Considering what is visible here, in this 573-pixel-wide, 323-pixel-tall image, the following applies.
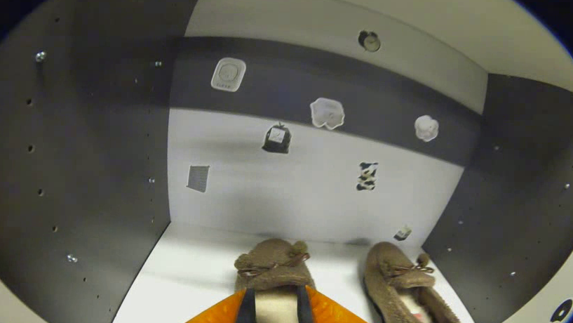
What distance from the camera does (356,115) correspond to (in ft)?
0.970

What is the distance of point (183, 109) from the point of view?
275mm

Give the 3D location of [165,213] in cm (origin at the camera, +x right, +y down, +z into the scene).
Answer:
(-19.0, 8.7, 30.7)

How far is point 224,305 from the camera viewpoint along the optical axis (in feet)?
0.334

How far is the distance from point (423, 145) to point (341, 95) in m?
0.164

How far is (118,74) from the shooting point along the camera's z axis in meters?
0.146

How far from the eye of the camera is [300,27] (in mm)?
248

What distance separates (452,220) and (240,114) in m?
0.420

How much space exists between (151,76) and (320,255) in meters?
0.380

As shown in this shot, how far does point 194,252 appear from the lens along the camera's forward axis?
0.939 ft

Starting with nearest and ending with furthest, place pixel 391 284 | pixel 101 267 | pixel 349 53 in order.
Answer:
pixel 101 267 → pixel 391 284 → pixel 349 53

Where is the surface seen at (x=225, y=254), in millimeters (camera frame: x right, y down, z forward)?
(-91, 155, 297)

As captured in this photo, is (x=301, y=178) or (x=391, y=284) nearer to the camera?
(x=391, y=284)

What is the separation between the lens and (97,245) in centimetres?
13.8

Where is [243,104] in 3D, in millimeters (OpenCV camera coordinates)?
(-55, -86, 281)

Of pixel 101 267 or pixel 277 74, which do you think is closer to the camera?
pixel 101 267

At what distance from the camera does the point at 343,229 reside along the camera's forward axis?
0.360 meters

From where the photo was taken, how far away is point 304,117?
0.961ft

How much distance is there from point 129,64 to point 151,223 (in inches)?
9.09

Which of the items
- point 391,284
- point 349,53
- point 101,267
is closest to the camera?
point 101,267

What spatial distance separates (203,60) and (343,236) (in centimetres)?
38.4

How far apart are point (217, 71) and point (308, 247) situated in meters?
0.334
